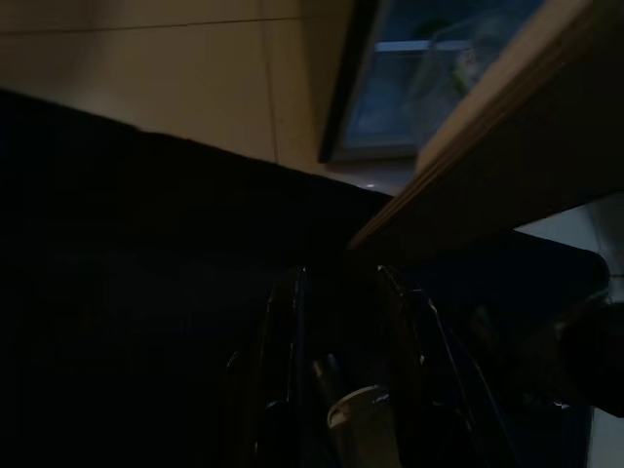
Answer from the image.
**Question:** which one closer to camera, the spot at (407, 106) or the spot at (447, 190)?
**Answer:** the spot at (447, 190)

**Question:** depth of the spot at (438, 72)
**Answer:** 55.8 cm

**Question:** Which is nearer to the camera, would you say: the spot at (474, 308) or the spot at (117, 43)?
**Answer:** the spot at (474, 308)

